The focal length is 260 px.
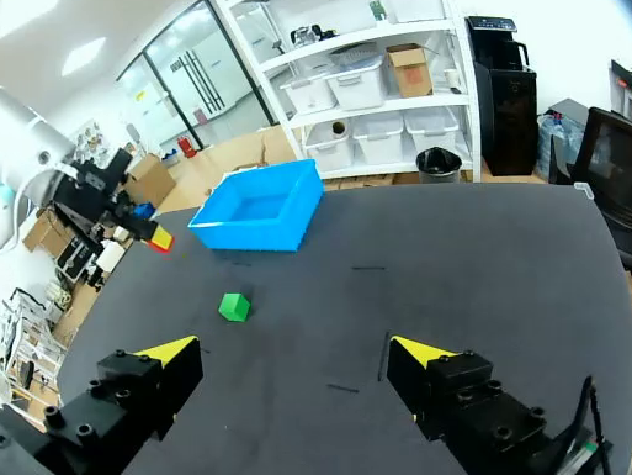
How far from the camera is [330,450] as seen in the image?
0.194 metres

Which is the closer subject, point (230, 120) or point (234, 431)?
point (234, 431)

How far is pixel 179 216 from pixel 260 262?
0.418m

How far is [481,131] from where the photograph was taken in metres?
1.335

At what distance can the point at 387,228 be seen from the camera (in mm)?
381

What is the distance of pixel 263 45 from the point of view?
2.522 metres

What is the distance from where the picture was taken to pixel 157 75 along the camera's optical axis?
294.1 cm

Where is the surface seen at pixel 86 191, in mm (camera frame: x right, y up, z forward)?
(-278, 61, 223)

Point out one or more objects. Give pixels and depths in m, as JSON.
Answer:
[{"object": "green cube", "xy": [234, 306], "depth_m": 0.339}]

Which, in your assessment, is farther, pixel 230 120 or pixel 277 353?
pixel 230 120

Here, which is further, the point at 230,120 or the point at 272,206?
the point at 230,120

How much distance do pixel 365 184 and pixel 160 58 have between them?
3.766 meters

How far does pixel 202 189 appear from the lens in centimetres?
263.1

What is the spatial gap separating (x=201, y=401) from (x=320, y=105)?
59.48 inches

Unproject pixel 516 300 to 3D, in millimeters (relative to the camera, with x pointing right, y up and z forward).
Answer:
(232, -68, 228)

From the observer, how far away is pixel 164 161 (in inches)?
151.35

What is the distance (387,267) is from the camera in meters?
0.333

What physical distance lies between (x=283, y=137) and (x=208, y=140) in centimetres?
172.4
